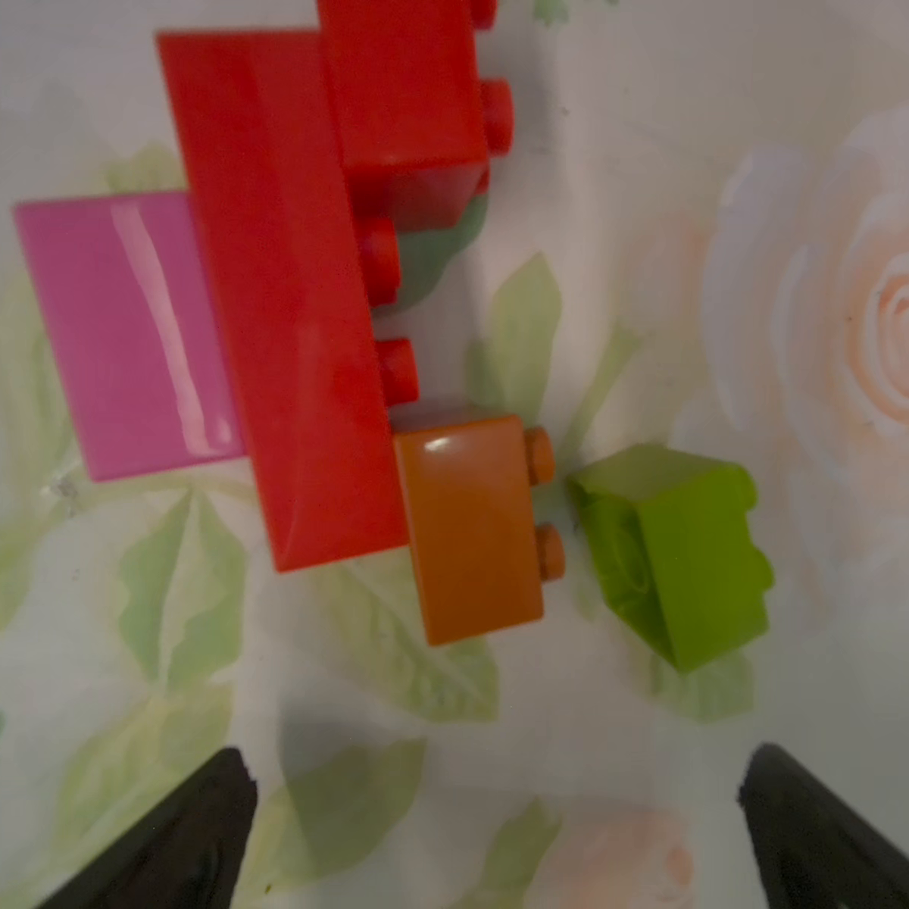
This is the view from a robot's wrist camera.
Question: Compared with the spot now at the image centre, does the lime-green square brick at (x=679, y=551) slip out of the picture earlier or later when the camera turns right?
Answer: Later

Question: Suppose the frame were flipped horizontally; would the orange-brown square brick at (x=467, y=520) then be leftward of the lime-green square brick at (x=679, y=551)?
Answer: No

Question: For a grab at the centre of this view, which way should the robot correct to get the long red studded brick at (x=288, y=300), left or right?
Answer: Left

